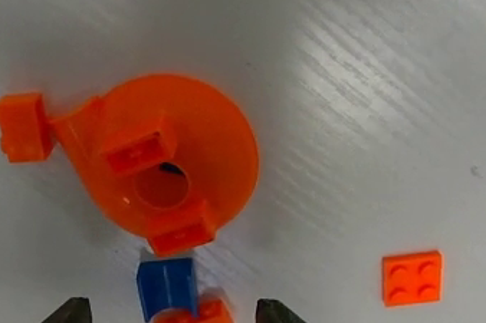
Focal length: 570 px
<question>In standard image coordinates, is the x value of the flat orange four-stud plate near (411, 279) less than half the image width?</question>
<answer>No.</answer>
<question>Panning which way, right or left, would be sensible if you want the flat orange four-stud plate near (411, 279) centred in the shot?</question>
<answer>Right.</answer>
